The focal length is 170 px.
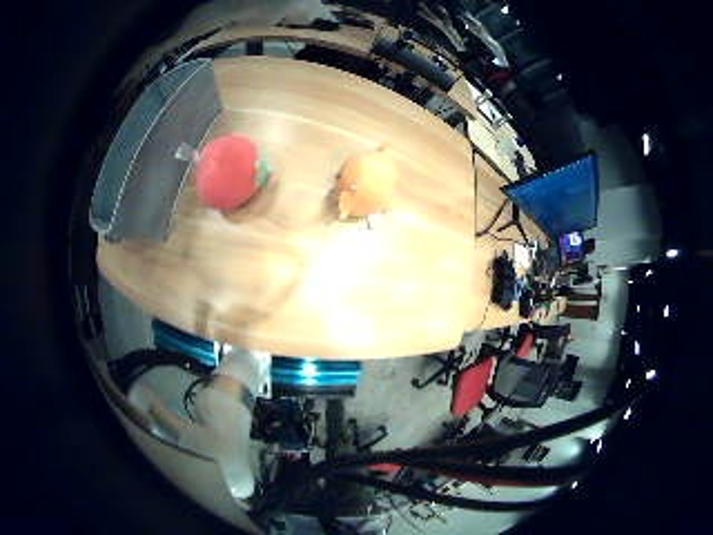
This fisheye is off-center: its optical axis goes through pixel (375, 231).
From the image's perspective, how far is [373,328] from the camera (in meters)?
0.327

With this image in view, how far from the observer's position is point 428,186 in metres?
0.427

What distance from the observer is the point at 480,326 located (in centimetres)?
53.8

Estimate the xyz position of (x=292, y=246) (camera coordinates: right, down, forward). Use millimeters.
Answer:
(-142, 7, 286)

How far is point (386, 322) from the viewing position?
340 mm

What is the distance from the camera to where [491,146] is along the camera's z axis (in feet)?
2.326

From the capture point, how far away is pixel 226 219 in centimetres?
24.1

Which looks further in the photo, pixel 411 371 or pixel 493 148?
pixel 411 371

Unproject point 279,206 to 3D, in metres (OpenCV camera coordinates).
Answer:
(-0.170, -0.067, 0.282)

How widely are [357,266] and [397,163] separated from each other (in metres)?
0.270

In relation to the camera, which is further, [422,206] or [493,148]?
[493,148]

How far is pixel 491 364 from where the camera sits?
0.921m

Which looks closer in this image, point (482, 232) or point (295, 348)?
point (295, 348)

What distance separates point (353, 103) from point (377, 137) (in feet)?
0.404

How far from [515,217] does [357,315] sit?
94.1cm

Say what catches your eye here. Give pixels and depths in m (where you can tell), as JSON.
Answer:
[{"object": "red chair", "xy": [473, 384]}, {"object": "orange toy", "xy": [368, 183], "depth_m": 0.231}, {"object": "light wooden table", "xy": [335, 279], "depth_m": 0.310}, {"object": "blue screen", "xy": [562, 201]}, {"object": "red round toy", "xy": [230, 170], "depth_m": 0.183}]

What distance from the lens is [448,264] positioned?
1.395 ft

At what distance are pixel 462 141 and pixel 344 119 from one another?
46.0 centimetres
